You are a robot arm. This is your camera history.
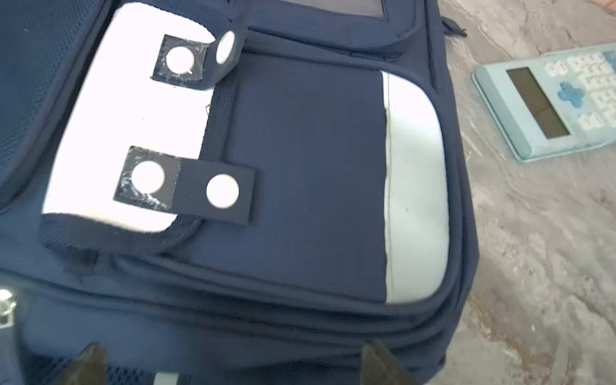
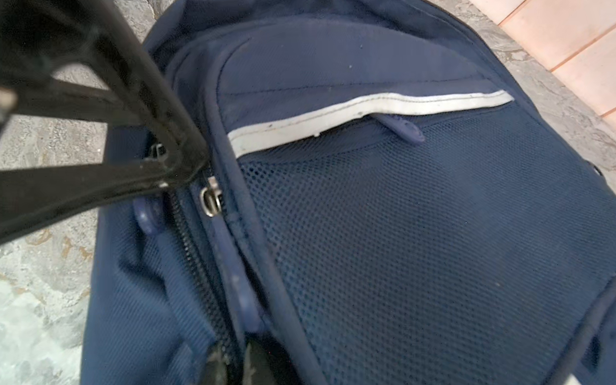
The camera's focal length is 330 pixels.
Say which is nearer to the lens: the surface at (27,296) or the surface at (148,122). The surface at (148,122) is in front.
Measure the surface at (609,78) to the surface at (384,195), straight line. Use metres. 0.438 m or so.
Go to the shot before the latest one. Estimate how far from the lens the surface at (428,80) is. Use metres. The camera is 0.225 m from the surface at (428,80).
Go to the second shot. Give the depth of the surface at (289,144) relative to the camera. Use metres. Roughly 0.118 m.
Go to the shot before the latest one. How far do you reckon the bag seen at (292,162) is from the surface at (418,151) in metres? Around 0.069 m, point to point.
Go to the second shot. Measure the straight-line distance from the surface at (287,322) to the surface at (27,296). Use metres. That's roughly 0.166 m.
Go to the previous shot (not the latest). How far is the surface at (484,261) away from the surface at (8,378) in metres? Roughly 0.274 m in a straight line.
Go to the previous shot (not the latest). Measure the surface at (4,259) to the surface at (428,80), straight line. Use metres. Straight line: 0.247 m.
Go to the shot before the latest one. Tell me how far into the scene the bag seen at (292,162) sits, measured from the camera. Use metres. 0.157 m.
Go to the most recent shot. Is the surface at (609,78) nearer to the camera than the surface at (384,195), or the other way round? The surface at (384,195).
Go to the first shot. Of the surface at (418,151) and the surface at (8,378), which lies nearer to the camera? The surface at (8,378), by the look of it.
